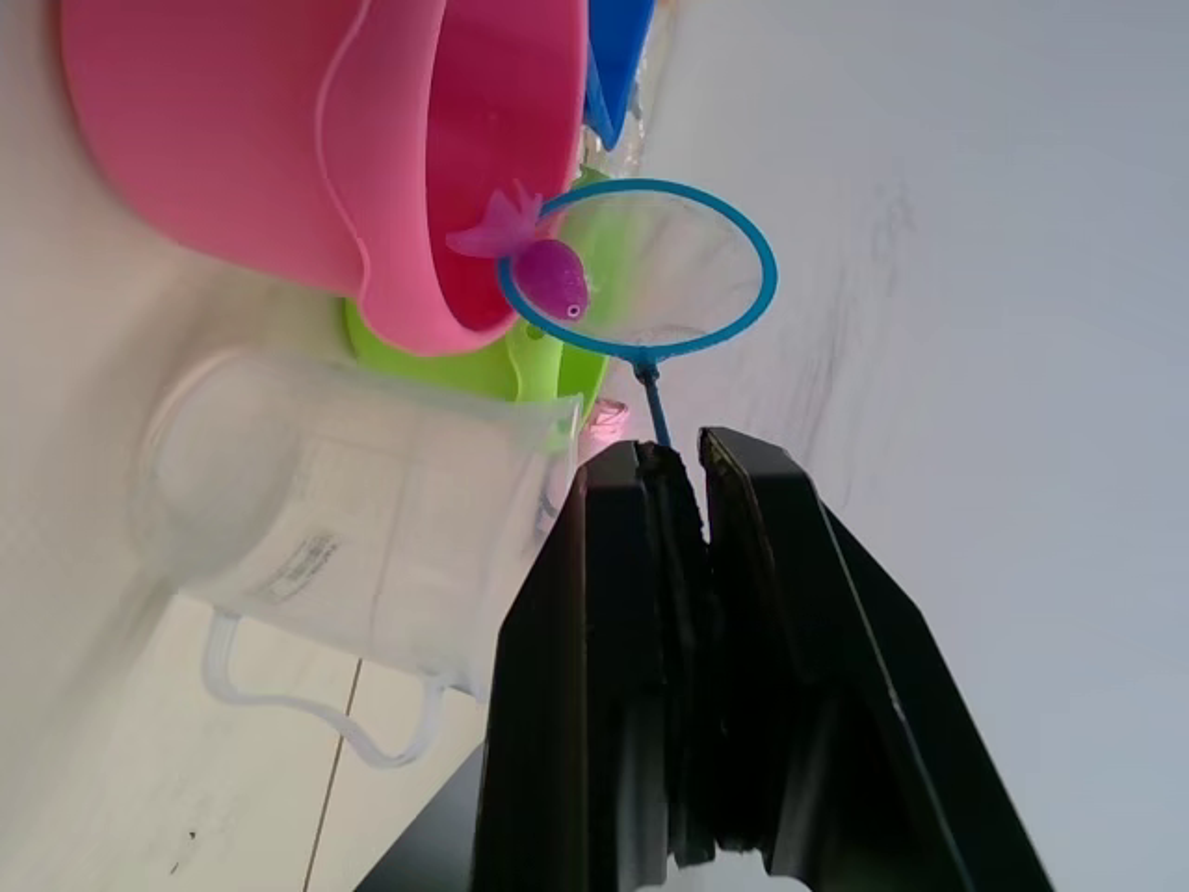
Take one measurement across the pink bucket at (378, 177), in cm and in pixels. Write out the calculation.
Physical size ≈ 12.2 cm
Edges: (108, 177), (571, 177)
Apparent size = 571 − 108 = 463 px
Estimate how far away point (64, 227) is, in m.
0.15
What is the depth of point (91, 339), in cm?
17.1
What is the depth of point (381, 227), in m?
0.14
